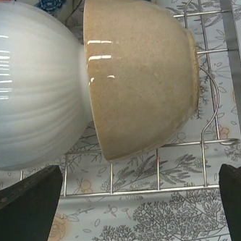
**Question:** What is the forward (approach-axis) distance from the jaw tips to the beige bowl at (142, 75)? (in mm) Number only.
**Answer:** 42

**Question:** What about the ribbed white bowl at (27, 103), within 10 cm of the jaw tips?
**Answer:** Yes

